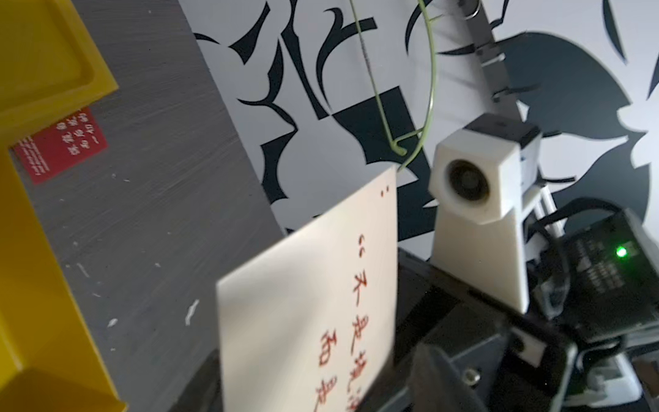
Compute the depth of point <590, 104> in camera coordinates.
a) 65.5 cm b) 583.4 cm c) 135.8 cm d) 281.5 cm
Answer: a)
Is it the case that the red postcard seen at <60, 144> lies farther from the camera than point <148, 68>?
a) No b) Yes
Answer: a)
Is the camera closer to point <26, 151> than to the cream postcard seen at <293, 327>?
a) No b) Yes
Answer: a)
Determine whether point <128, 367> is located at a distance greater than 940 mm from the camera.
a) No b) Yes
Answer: a)
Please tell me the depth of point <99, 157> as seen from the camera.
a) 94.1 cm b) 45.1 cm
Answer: b)
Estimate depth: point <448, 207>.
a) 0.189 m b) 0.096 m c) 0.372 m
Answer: a)
